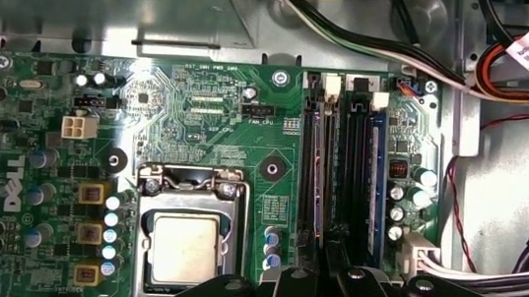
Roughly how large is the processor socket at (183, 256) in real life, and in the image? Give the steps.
True size ≈ 3.3 cm
Edges: (183, 213), (183, 284)
Size in pixels = 284 − 213 = 71 px
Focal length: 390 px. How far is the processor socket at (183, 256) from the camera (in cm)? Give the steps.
Distance = focal length × true size / size in pixels = 390 × 3.3 / 71 = 18.1 cm
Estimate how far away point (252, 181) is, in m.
0.186
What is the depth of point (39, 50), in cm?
19.4
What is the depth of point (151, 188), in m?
0.182
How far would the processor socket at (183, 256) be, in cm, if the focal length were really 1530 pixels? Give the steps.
Distance = focal length × true size / size in pixels = 1530 × 3.3 / 71 = 71.1 cm
